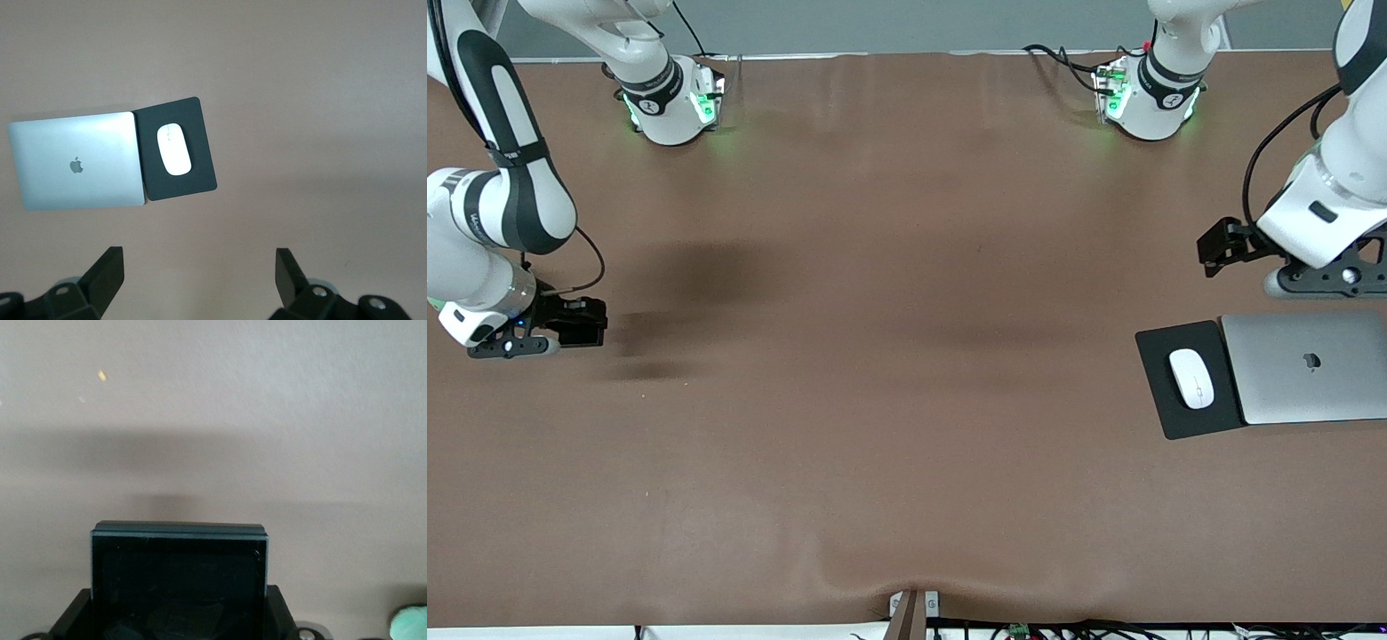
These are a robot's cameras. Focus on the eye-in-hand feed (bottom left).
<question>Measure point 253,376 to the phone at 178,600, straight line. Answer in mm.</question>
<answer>160 millimetres</answer>
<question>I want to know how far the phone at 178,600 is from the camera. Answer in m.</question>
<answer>0.133 metres</answer>
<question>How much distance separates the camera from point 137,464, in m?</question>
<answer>0.246 metres</answer>
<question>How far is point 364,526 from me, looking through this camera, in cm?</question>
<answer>25.1 centimetres</answer>
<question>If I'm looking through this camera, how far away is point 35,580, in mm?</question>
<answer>268 millimetres</answer>
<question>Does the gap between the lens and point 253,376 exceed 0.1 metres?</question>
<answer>yes</answer>
